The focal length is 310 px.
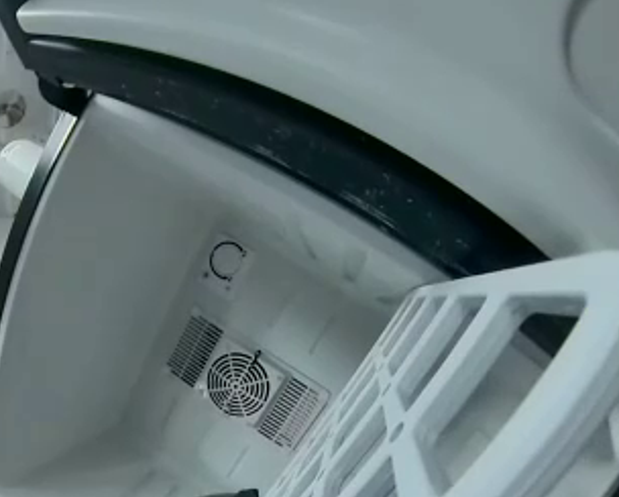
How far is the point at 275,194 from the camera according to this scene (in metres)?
0.158

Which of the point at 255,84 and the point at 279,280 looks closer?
the point at 255,84

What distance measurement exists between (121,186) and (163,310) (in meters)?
0.178

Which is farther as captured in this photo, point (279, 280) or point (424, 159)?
point (279, 280)

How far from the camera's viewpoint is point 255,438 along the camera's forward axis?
321 millimetres

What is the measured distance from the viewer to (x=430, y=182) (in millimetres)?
82

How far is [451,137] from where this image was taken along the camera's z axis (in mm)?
66

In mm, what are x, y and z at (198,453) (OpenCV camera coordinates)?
(-147, 259, 322)

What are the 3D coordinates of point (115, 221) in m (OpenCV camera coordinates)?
(-0.156, -0.030, 0.231)

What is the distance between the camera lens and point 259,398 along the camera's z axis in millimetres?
329

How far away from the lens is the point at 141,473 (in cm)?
28.6

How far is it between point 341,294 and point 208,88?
0.274 meters

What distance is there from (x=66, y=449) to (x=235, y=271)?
0.300 m

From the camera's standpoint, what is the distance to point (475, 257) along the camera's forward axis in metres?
0.085

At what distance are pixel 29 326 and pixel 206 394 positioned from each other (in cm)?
21.9

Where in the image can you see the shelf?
[455,445]

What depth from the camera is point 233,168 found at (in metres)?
0.158

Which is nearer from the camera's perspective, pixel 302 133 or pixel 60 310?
pixel 302 133
